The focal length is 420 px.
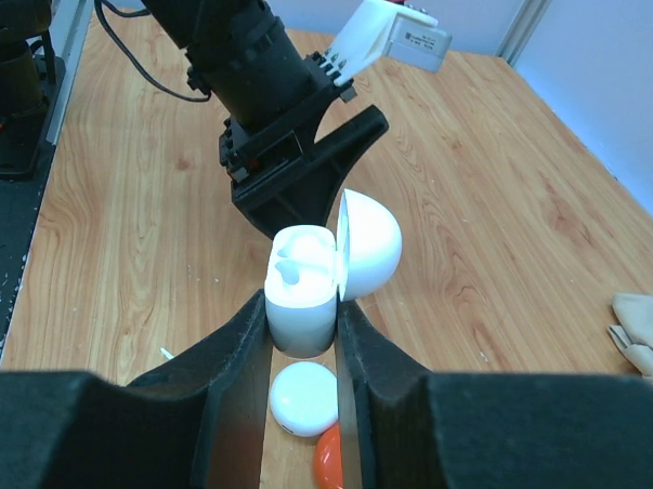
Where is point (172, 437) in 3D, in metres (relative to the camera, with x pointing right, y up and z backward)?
(-0.018, -0.023, -0.049)

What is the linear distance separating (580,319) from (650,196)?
30.9 centimetres

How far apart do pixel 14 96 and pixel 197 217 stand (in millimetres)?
199

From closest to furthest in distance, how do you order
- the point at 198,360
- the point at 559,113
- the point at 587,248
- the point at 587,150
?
the point at 198,360
the point at 587,248
the point at 587,150
the point at 559,113

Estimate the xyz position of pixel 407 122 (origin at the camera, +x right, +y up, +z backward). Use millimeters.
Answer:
(110, 166, -574)

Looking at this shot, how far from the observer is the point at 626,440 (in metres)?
0.031

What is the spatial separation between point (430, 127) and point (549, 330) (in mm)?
313

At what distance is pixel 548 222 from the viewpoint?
498 millimetres

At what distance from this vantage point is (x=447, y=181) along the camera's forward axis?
0.506 m

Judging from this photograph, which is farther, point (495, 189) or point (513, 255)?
point (495, 189)

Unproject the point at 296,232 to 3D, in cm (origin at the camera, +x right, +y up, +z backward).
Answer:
(-1.0, 0.4, -13.8)

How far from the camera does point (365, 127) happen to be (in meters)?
0.238

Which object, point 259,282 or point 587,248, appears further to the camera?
point 587,248

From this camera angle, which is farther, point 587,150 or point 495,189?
point 587,150

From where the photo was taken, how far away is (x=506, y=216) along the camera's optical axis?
0.487 meters

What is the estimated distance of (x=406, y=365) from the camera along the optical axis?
8.4 cm

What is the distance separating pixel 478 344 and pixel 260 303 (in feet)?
0.933

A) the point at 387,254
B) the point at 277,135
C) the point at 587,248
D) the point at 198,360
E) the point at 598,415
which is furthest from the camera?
the point at 587,248

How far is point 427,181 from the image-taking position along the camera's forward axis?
1.627 feet

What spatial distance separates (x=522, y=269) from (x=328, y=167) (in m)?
0.279

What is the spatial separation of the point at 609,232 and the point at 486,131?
210mm

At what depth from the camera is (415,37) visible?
0.816ft

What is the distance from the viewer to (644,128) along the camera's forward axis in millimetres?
594
